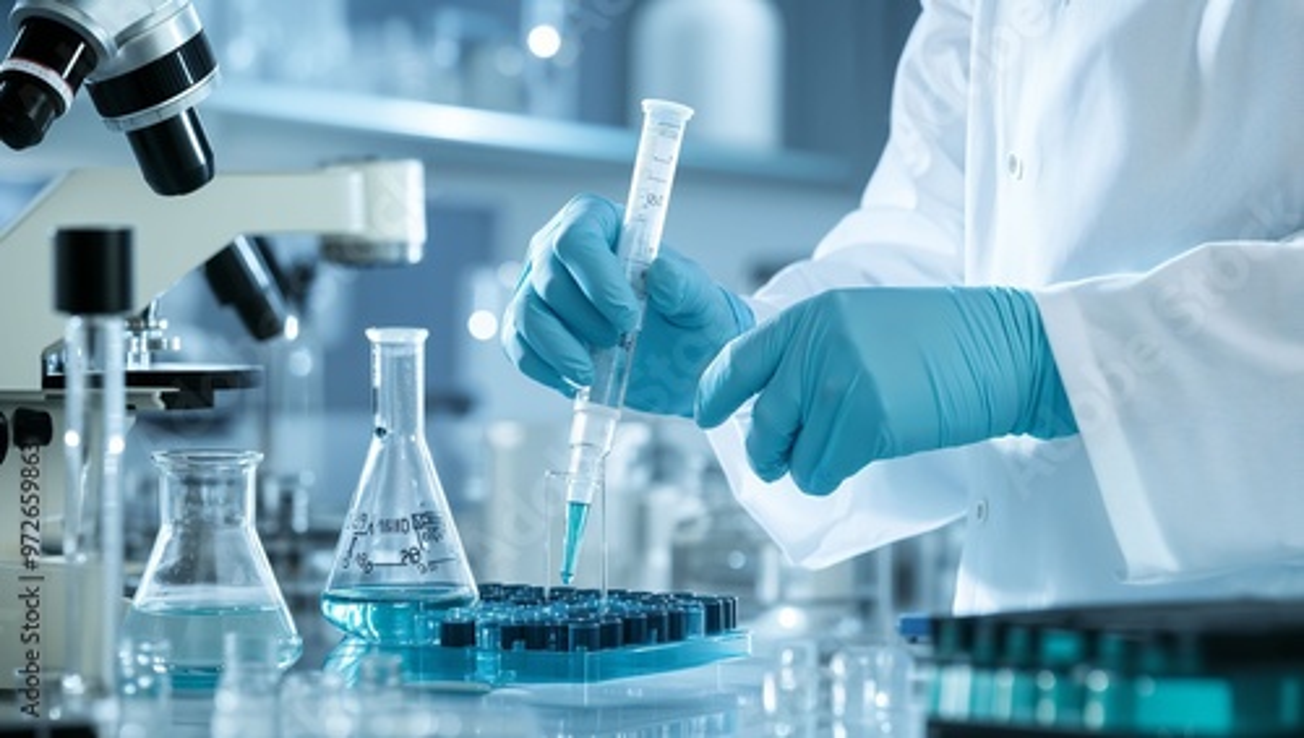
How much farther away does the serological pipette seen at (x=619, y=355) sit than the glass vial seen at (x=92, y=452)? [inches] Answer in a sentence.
It's 9.5 in farther away.

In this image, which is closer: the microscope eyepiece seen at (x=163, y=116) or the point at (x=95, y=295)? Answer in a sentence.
The point at (x=95, y=295) is closer to the camera.

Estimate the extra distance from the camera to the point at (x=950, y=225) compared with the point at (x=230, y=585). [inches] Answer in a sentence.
The point at (x=950, y=225) is 15.2 in farther back.

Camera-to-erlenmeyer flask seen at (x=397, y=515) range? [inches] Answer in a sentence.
That's 47.1 in.

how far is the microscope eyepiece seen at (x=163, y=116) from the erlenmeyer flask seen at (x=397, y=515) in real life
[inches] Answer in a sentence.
It's about 7.0 in.

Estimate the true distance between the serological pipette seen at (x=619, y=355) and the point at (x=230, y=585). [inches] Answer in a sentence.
I'd say 8.0 in.

